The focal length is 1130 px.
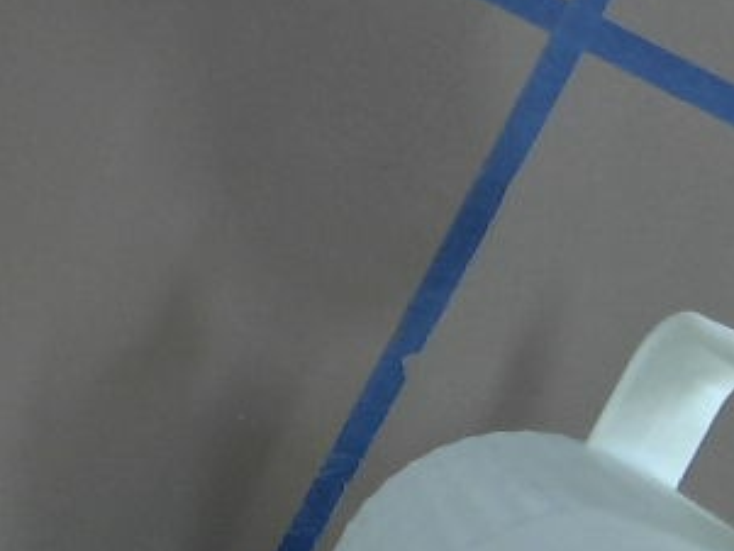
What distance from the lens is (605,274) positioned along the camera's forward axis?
1.061 ft

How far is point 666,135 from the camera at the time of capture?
31.6 cm

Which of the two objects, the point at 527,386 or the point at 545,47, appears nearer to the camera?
the point at 545,47

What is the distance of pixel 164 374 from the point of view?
0.314 m

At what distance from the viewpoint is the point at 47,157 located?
296 millimetres

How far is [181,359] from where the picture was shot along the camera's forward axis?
0.314 m

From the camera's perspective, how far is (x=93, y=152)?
0.975 feet

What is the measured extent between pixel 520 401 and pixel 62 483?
0.132 m

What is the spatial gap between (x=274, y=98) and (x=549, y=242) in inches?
3.39

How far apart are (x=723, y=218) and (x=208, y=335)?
0.480 feet

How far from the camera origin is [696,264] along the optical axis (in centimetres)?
32.6

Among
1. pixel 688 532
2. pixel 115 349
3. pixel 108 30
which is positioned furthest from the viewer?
pixel 115 349

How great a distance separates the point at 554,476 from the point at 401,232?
0.139m

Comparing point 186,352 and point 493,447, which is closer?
point 493,447

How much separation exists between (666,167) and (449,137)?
0.061 m

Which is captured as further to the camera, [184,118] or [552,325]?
[552,325]

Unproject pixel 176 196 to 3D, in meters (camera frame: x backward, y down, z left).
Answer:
(-0.303, -0.021, 0.051)

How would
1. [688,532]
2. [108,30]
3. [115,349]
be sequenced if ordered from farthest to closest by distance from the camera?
[115,349]
[108,30]
[688,532]

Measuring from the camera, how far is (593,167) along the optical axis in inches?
12.43

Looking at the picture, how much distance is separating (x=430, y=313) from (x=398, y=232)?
0.025 m

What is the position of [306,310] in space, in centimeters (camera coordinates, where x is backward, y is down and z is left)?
(-31.5, 1.0, 1.7)

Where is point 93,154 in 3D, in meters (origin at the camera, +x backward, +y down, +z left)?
(-0.297, -0.032, 0.073)

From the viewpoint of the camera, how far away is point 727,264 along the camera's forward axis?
12.87 inches
